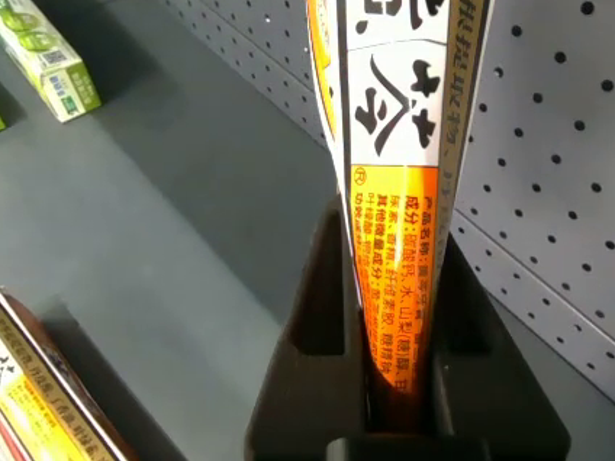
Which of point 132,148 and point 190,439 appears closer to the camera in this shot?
point 190,439

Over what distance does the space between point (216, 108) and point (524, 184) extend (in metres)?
0.33

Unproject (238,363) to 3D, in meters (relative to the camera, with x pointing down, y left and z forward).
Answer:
(0.094, 0.048, 0.341)

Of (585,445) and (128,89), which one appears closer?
(585,445)

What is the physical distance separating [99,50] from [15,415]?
0.43 metres

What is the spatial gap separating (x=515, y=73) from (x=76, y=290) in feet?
1.12

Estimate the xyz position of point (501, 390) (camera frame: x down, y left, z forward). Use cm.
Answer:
(2.5, -3.0, 7.2)

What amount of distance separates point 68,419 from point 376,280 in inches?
9.56

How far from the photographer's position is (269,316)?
36.4 cm

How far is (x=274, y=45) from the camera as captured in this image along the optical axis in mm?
422

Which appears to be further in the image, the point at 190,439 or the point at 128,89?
the point at 128,89

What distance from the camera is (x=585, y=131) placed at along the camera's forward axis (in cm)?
24.5

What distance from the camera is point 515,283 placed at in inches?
13.83

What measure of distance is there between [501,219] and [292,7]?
0.23 m

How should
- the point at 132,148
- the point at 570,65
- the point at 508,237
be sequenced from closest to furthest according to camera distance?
the point at 570,65 < the point at 508,237 < the point at 132,148

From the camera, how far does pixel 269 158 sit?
46.0cm

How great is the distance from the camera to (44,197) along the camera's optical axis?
16.64 inches

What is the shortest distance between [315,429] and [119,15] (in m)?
0.63

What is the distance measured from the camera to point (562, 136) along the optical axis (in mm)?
258

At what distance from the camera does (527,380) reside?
73 millimetres

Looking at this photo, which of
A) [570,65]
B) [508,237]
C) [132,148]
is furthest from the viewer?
[132,148]

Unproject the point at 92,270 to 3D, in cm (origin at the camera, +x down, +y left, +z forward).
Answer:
(3.1, 16.6, 38.2)

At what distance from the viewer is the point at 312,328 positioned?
0.08 metres
